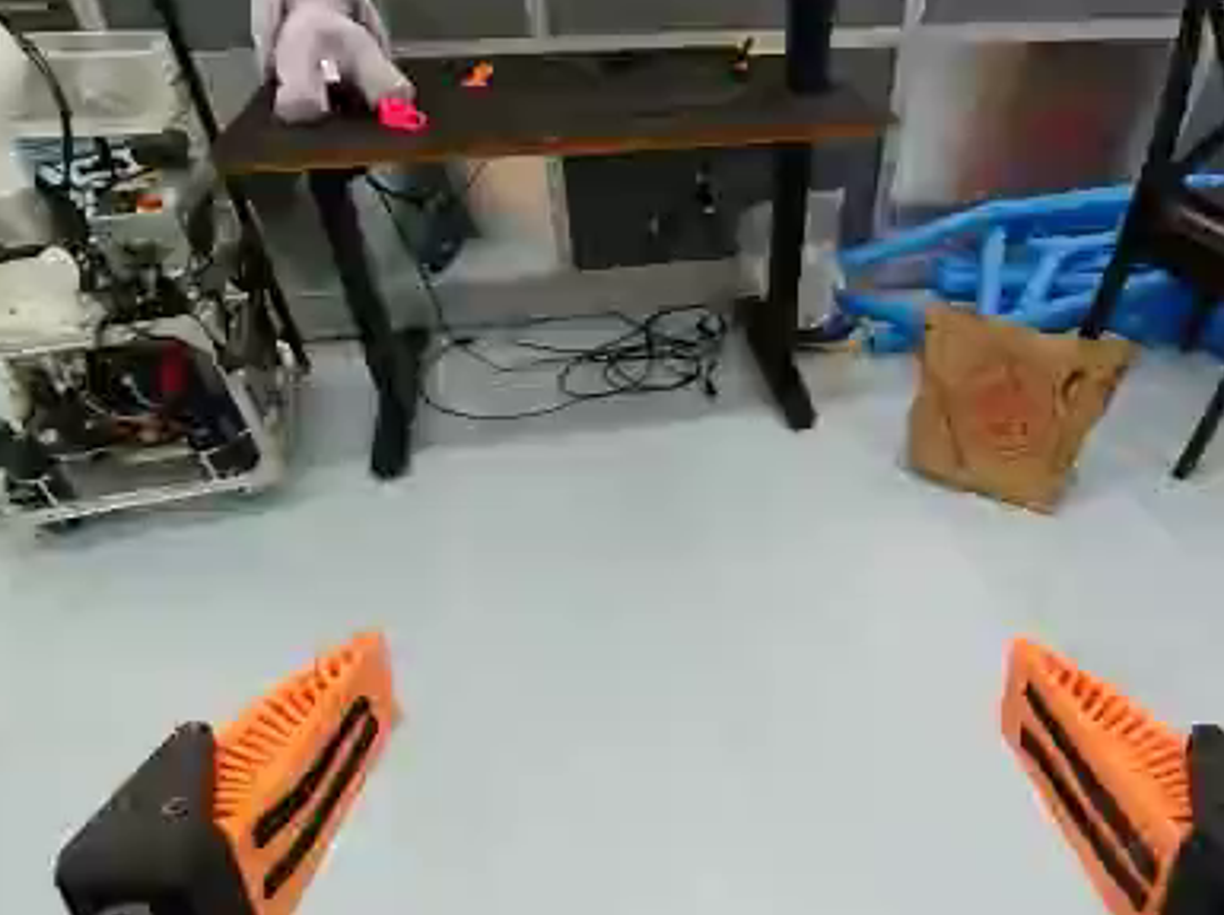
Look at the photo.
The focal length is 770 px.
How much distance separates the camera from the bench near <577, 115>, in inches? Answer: Its depth is about 49.6 inches.
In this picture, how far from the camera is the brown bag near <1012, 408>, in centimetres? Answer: The camera is 144.3 centimetres from the brown bag near <1012, 408>.
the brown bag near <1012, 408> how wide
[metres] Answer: Looks like 0.322 metres.
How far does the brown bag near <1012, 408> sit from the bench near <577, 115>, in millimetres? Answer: 935 millimetres or so.
